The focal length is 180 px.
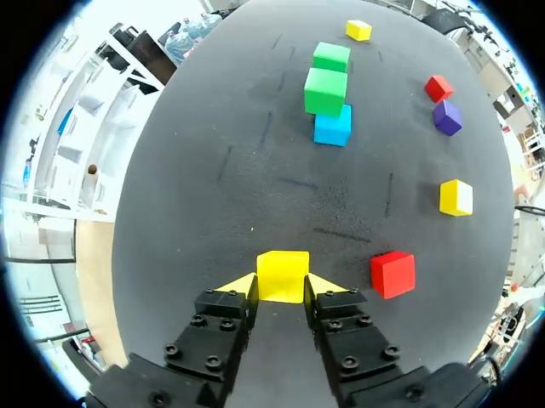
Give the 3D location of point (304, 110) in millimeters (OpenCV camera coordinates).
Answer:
(25, -102, 167)

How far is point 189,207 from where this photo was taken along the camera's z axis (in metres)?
0.171

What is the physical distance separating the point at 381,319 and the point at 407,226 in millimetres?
94

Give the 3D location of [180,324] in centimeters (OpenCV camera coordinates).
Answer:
(-12.0, 13.9, 15.6)

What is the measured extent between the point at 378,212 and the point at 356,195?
0.027 metres

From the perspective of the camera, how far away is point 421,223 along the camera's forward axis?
13.6 cm

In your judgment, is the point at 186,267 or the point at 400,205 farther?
the point at 186,267

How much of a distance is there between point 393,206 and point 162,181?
253 millimetres

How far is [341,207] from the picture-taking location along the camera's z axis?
0.150 m

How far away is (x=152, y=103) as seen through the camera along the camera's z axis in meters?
0.960

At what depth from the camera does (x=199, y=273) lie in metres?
0.160

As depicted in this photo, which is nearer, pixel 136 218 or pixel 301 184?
pixel 301 184

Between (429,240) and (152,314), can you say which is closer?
(429,240)

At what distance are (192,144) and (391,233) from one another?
0.228 metres

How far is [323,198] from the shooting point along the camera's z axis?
154mm

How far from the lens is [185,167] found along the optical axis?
178 mm

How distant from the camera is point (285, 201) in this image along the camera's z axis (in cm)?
15.8

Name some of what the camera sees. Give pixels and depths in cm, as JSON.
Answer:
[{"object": "held yellow cube", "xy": [283, 275], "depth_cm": 10.4}]
